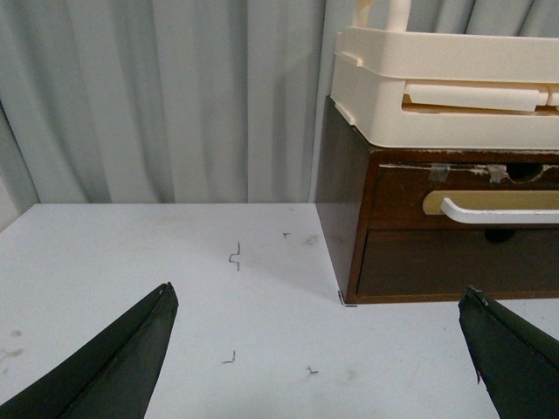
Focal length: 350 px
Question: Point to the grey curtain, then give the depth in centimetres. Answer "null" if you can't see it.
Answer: 158,97, 57.7 cm

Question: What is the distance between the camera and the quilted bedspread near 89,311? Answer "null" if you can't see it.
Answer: null

